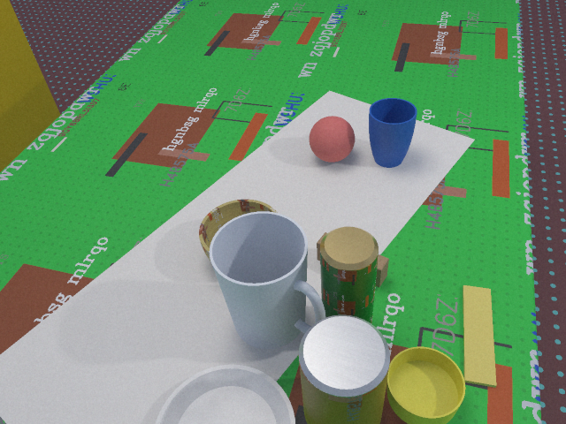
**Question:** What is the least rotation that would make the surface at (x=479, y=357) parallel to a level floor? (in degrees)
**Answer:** 0 degrees.

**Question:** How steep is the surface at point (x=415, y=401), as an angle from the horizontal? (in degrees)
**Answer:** 0 degrees.

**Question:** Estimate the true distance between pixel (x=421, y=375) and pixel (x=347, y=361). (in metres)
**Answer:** 0.135 m.

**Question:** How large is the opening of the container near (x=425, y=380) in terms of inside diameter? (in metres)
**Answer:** 0.068 m.

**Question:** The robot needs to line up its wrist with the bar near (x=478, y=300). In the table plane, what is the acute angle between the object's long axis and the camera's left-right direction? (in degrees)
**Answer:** 77 degrees.

